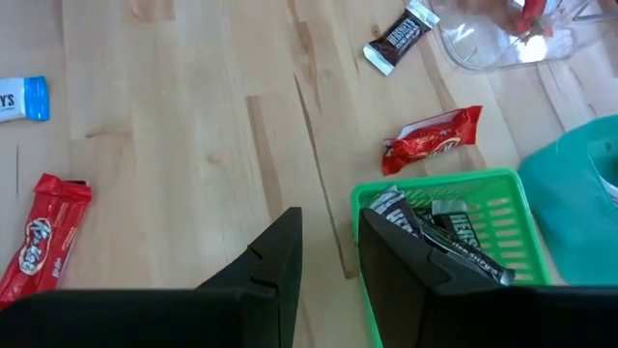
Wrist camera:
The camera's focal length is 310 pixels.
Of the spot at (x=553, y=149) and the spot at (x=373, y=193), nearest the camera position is the spot at (x=373, y=193).
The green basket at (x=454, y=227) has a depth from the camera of 22.1 centimeters.
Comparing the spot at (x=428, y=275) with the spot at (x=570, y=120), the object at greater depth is the spot at (x=570, y=120).
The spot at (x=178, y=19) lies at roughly 26.5 centimeters from the camera.
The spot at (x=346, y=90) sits 26.7 centimeters from the camera.
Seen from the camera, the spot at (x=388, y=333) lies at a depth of 7.9 centimeters.
